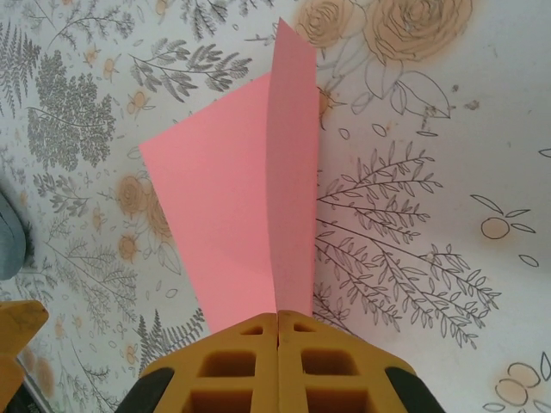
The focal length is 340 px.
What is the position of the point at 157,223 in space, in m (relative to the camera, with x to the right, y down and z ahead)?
(-0.080, 0.012, 0.228)

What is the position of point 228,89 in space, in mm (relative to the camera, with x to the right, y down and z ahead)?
(-27, -64, 188)

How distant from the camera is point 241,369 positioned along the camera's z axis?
0.074m

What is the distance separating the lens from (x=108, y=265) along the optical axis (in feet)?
0.872

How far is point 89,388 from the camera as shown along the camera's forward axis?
29.2 centimetres

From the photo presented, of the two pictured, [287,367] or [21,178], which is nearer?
[287,367]

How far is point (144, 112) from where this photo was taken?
23.2 centimetres

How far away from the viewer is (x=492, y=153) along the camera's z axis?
0.120 m

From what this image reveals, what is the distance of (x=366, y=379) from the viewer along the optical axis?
60mm

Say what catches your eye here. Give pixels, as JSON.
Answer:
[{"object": "pink paper", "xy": [232, 215]}]

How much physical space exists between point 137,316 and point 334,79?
210mm

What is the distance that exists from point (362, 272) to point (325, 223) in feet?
0.090

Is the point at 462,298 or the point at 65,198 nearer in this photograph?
the point at 462,298

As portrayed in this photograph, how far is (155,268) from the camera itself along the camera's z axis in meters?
0.232

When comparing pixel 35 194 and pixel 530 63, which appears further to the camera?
pixel 35 194

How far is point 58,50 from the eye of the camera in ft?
0.972

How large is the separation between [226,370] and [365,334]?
94 millimetres

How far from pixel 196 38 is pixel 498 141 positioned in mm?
169
